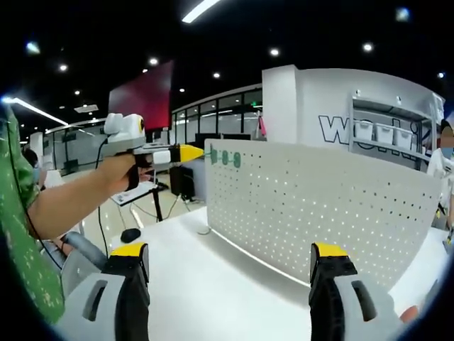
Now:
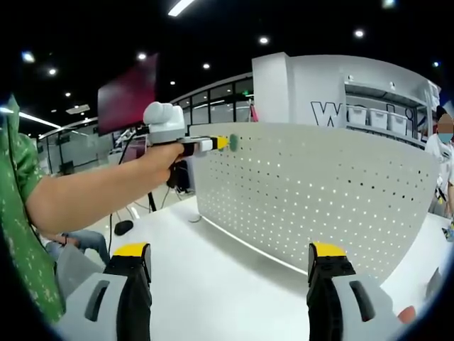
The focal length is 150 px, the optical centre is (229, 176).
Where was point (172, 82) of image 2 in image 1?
[182, 90]
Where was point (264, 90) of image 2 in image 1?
[272, 102]
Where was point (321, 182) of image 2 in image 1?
[324, 200]
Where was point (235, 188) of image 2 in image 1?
[242, 201]
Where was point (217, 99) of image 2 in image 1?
[225, 108]
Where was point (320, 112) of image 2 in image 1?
[327, 126]
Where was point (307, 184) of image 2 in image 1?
[311, 202]
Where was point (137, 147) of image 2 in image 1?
hidden
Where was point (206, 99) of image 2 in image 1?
[214, 108]
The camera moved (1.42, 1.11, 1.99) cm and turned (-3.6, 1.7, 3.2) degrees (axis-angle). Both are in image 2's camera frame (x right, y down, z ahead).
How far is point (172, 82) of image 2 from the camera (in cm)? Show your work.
Same point in image 1: (182, 90)
Lens distortion: too large to triangulate
Estimated depth ≈ 398.7 cm
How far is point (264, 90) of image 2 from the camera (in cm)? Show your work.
Same point in image 1: (272, 102)
Lens distortion: too large to triangulate
Estimated depth ≈ 238.1 cm
